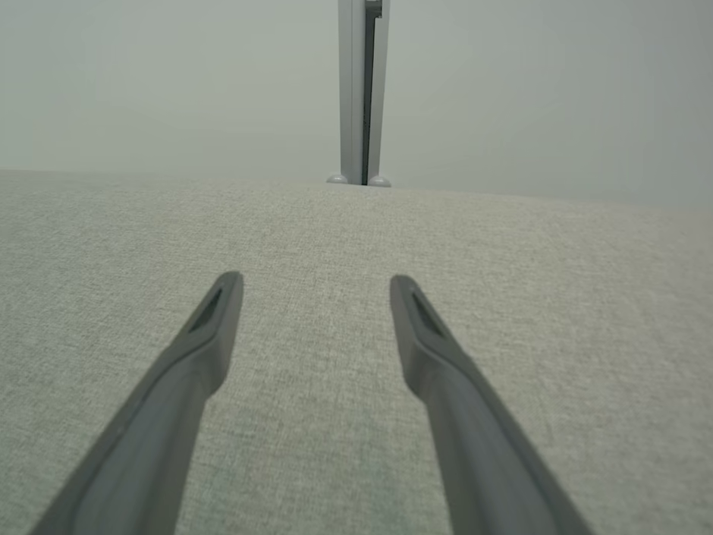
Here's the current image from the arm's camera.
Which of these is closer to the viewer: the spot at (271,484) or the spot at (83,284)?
spot at (271,484)
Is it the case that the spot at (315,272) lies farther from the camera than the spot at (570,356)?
Yes
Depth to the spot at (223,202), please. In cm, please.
28.7
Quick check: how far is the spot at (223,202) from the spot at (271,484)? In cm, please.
22.2
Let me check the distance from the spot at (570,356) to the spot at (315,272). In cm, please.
12.8
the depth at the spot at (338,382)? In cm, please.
15.3
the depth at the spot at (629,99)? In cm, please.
48.3
